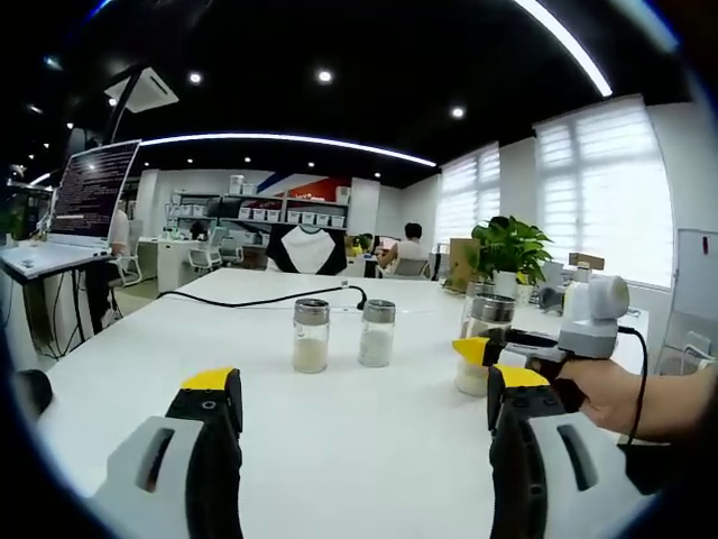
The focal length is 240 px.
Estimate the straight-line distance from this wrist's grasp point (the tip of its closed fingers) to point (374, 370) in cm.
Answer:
19.9

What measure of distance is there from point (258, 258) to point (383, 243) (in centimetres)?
251.5

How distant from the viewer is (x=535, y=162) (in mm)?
2043

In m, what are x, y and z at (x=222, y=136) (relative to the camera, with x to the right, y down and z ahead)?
(-2.254, -2.038, 2.755)

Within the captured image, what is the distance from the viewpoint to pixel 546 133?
5.914 feet

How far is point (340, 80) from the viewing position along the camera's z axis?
217.3cm

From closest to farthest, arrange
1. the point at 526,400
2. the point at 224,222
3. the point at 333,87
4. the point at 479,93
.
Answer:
the point at 526,400, the point at 479,93, the point at 333,87, the point at 224,222

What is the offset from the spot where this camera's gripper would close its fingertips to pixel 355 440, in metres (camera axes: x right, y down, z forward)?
(-0.008, 0.101, 0.041)

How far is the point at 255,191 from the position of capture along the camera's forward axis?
4583 millimetres

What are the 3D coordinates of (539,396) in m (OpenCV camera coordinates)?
(0.071, 0.054, 0.067)

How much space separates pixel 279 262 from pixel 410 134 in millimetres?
3272

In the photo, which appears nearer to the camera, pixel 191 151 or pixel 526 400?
pixel 526 400

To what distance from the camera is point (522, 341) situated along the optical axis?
220 mm

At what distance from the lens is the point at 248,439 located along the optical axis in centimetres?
14.0

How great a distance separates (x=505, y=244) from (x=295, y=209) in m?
4.623

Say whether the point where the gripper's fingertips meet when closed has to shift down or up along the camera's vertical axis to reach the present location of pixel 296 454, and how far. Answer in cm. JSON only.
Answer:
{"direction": "down", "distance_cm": 9.9}

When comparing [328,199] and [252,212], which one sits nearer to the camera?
[252,212]

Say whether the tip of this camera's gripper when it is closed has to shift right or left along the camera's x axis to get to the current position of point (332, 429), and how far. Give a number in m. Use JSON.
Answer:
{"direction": "left", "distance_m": 0.029}

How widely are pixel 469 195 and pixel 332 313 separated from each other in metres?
3.472

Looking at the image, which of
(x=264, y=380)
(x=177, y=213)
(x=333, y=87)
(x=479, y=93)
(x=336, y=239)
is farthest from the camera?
(x=177, y=213)

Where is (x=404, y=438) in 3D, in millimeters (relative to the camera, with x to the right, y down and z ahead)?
(34, 155, 171)

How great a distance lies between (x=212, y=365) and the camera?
23.6cm

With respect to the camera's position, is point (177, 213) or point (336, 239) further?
point (177, 213)

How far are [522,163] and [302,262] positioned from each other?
2772 mm

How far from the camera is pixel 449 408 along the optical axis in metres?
0.218

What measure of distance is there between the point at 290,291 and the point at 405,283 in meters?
0.613

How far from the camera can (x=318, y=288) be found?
850 mm
